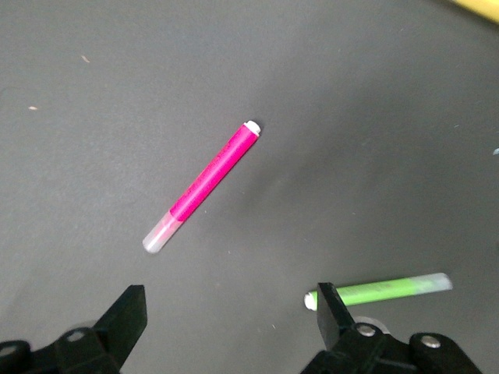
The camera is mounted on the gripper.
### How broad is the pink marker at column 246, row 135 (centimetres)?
1.6

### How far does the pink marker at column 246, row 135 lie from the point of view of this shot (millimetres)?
239

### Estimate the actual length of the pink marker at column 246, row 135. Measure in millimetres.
138

